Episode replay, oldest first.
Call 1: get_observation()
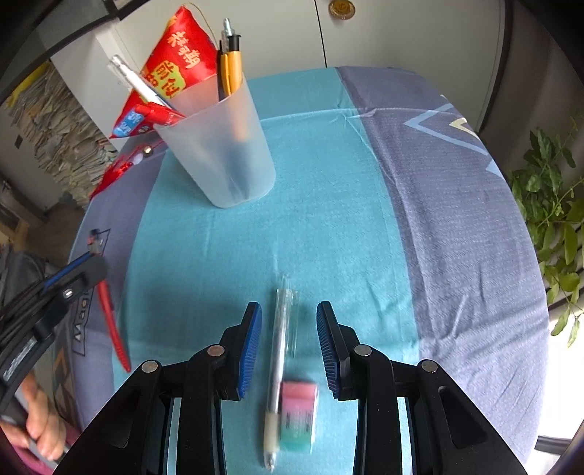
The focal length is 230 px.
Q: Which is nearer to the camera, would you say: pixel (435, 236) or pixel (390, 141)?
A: pixel (435, 236)
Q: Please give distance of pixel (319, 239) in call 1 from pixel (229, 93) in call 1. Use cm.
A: 12.1
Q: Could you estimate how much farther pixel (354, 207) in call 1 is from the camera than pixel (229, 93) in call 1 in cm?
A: 4.8
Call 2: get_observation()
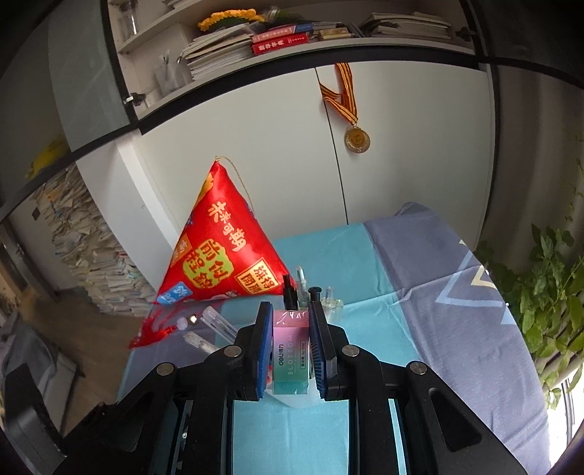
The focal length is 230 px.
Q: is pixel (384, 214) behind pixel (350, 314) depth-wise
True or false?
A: true
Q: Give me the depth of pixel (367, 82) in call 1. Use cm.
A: 25.0
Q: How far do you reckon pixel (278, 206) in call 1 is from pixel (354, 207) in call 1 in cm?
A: 6.1
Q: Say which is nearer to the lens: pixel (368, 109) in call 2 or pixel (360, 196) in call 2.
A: pixel (368, 109) in call 2
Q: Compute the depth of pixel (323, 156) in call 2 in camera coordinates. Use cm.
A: 52.6
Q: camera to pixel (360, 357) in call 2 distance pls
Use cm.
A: 7.3
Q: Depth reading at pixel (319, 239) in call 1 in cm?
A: 16.0
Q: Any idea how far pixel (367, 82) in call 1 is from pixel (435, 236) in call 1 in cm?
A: 25.9
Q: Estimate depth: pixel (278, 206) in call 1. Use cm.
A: 18.0
